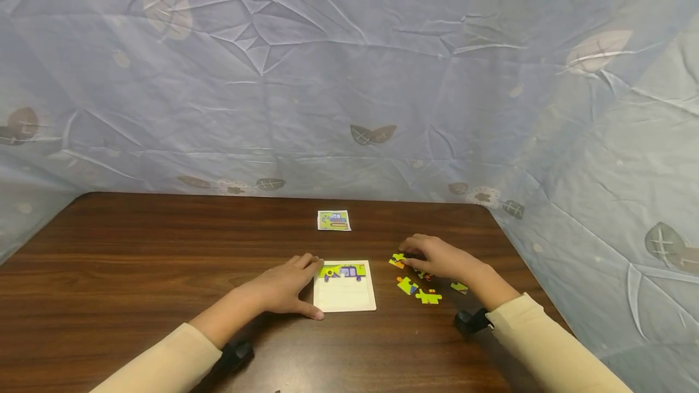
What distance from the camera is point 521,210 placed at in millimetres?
617

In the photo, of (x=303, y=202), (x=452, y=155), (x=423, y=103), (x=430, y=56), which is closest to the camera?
(x=430, y=56)

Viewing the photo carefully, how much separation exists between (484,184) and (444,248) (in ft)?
0.97

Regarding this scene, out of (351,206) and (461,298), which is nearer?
(461,298)

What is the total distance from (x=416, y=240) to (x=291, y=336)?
283 millimetres

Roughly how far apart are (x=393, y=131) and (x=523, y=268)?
42.7 centimetres

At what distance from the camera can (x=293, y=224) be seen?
1.970 feet

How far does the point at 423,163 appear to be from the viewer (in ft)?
1.96

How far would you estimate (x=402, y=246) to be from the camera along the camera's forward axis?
565 millimetres

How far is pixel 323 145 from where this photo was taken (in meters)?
0.53

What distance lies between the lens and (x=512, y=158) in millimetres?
586

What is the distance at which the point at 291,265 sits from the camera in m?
0.45

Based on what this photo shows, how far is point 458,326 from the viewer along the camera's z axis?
441 millimetres

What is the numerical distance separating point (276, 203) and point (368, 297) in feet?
1.10

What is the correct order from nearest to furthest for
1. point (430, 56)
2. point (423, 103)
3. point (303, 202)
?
point (430, 56) < point (423, 103) < point (303, 202)

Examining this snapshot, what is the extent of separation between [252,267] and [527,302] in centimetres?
45.4

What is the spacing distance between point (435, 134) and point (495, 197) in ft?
0.95

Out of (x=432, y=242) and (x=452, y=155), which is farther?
(x=452, y=155)

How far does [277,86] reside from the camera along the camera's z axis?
1.403ft

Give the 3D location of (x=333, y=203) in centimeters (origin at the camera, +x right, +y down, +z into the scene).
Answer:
(-4.3, 2.3, 67.2)

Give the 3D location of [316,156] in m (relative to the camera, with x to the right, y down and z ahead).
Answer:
(-0.069, -0.090, 0.549)

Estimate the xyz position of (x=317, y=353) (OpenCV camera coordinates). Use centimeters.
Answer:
(-4.8, 26.5, 39.7)
